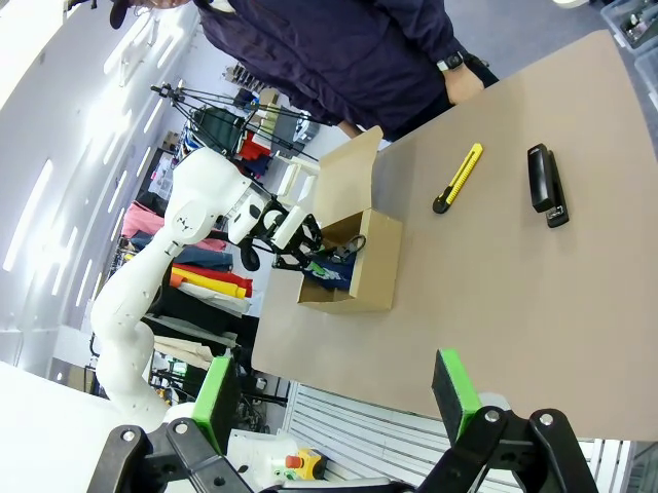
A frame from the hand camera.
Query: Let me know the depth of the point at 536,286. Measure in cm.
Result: 44.3 centimetres
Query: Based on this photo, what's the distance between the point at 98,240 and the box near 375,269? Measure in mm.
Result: 6460 millimetres
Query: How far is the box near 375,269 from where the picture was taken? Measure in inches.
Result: 27.1 inches
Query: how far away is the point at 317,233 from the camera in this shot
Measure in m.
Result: 0.689 metres
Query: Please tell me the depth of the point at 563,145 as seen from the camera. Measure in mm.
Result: 455 millimetres
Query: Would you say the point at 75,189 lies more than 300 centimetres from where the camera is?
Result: yes
